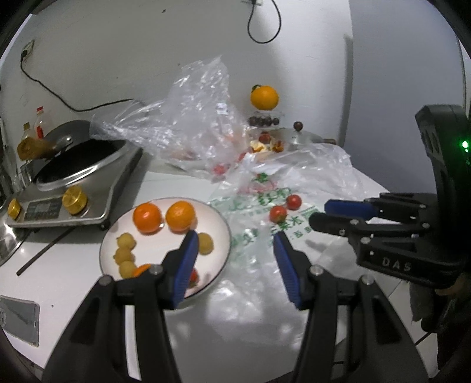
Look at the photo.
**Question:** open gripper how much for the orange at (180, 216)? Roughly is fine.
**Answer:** roughly 4 centimeters

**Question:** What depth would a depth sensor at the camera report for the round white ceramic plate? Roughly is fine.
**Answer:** roughly 22 centimeters

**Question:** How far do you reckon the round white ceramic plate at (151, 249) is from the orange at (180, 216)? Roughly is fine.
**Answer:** roughly 6 centimeters

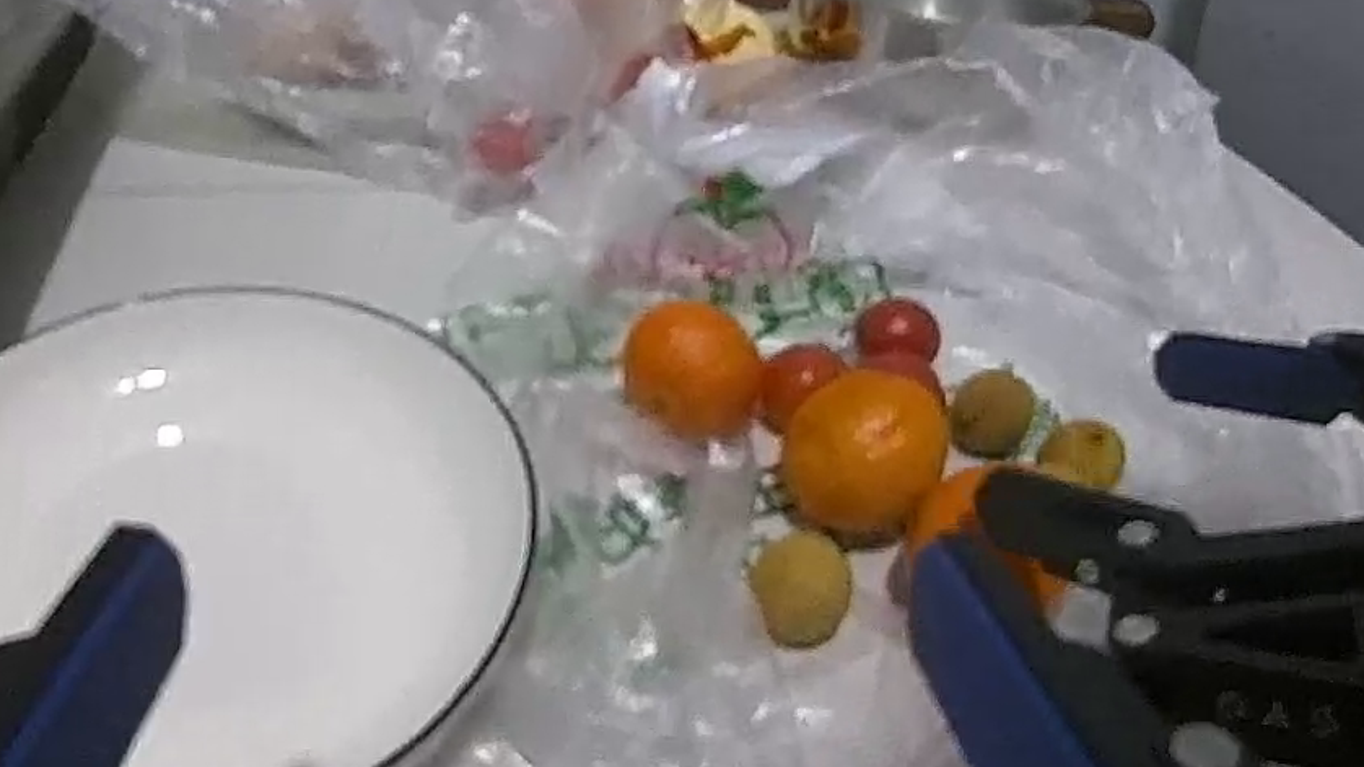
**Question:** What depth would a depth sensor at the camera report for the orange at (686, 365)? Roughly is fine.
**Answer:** roughly 27 centimeters

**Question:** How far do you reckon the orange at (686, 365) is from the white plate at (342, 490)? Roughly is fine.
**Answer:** roughly 10 centimeters

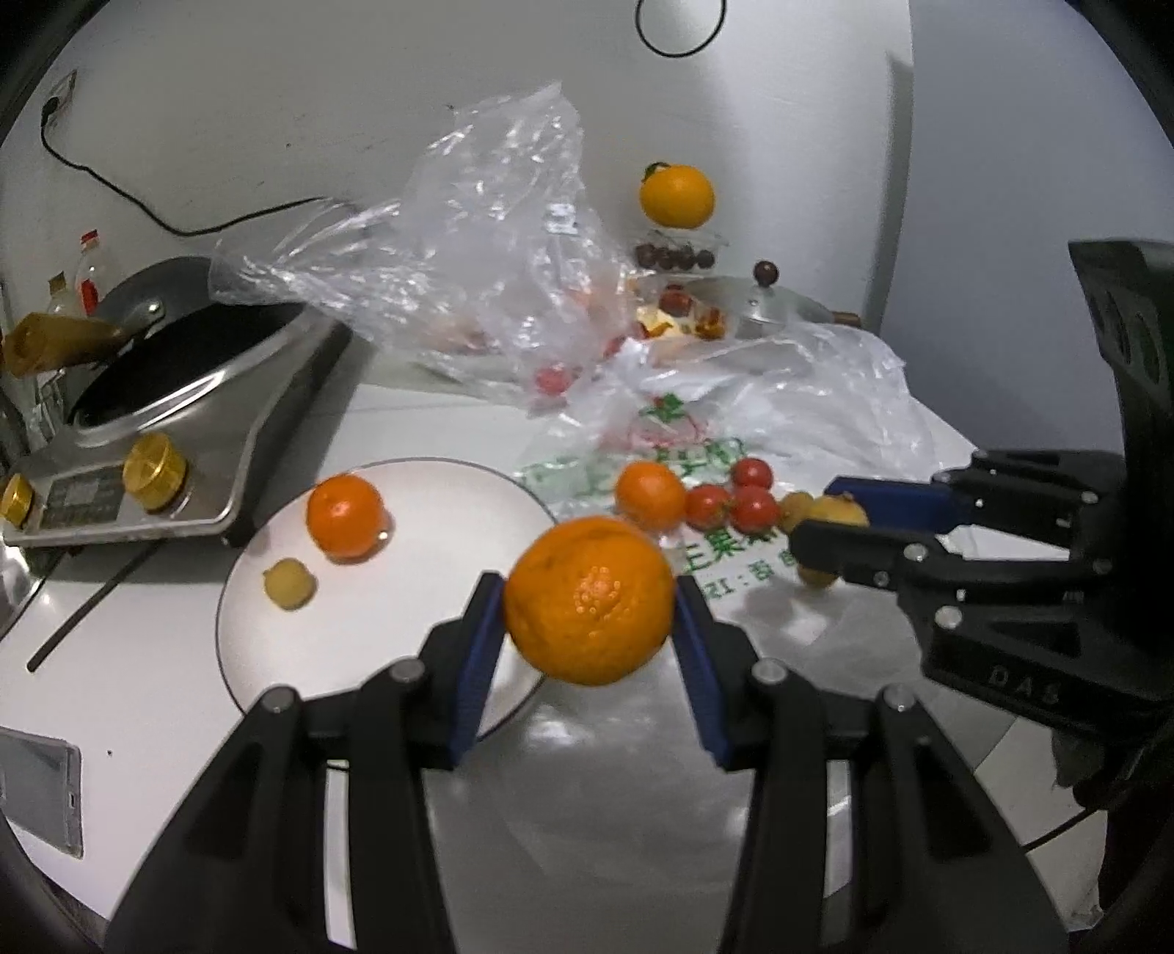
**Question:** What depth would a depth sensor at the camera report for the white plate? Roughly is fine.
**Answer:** roughly 24 centimeters

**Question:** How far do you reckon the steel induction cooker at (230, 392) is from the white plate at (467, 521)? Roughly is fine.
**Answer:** roughly 19 centimeters

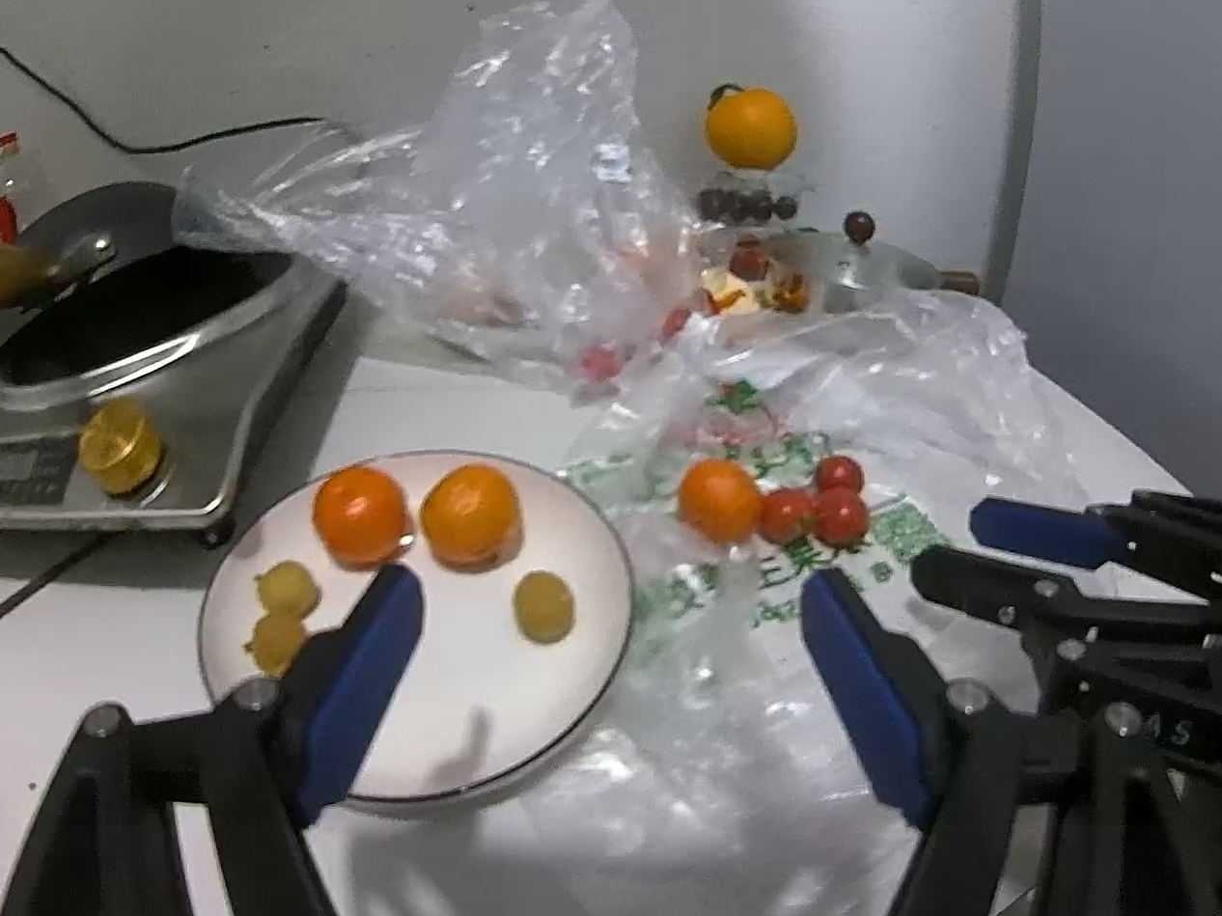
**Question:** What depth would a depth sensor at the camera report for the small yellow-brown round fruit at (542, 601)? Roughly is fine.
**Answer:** roughly 21 centimeters

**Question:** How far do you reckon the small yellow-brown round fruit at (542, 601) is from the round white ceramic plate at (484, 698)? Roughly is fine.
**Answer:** roughly 4 centimeters

